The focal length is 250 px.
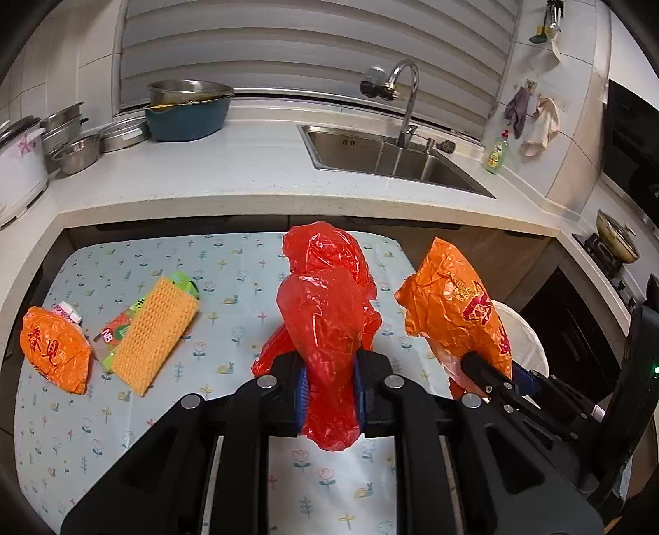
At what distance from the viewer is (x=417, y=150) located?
0.865m

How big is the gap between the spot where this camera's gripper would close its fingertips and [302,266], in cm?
4.0

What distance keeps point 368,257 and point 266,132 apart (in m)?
0.520

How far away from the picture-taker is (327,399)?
0.315 feet

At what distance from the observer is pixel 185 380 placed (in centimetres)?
22.4

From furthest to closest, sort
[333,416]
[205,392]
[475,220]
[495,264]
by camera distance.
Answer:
[495,264], [475,220], [205,392], [333,416]

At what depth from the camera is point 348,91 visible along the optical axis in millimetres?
805

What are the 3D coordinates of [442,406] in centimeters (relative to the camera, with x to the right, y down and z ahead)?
(3.7, 4.6, 6.8)

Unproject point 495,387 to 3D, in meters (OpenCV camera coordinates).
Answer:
(0.104, 0.076, 0.122)

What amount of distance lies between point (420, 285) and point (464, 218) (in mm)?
440

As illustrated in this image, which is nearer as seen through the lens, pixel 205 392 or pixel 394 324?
pixel 205 392

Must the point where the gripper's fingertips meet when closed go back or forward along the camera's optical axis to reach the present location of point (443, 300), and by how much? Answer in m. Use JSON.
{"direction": "forward", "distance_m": 0.038}

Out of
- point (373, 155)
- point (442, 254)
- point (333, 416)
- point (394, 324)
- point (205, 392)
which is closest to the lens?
point (333, 416)

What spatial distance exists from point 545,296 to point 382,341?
0.965 meters

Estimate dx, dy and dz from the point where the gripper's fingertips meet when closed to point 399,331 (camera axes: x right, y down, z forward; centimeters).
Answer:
(9.2, 5.1, 19.0)

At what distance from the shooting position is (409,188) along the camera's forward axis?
0.519 m

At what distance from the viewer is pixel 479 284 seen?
0.168 m

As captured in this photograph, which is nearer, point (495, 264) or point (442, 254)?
point (442, 254)

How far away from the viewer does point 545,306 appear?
30.54 inches

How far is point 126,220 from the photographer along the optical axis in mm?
342

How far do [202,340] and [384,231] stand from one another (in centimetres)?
39.8

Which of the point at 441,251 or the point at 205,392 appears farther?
the point at 205,392

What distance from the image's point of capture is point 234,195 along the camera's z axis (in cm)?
37.9

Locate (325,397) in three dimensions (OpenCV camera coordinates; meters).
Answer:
(-0.002, 0.054, 0.096)

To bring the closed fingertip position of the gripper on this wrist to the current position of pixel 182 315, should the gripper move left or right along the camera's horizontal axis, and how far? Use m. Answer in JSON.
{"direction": "left", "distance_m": 0.172}

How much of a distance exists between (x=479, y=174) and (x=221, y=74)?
3.406 ft

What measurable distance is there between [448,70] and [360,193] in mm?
900
